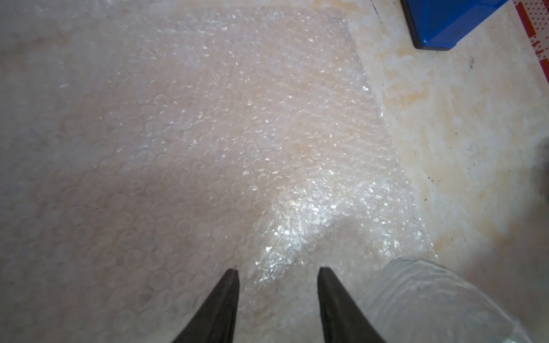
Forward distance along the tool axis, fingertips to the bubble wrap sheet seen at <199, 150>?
About 5.8 cm
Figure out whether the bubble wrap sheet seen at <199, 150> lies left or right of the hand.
Left
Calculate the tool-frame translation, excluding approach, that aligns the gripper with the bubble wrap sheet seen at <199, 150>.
5.2 cm left and 4.0 cm up
